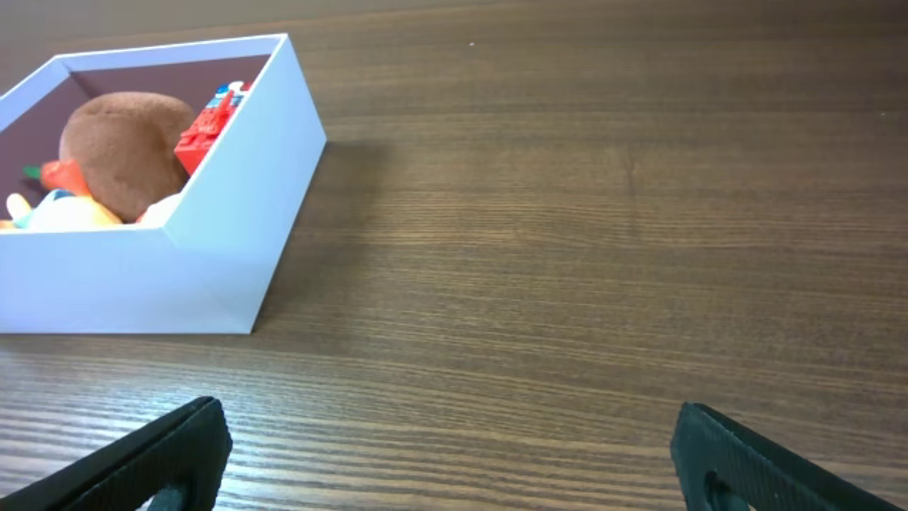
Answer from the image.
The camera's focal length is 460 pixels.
The sideways correction needed to align the end effector with the brown plush is 0.204 metres to the left.
The gripper's remaining advance to be level with the brown plush is 0.217 metres.
Seen from the hand camera, aiming at the brown plush calls for a shift up.
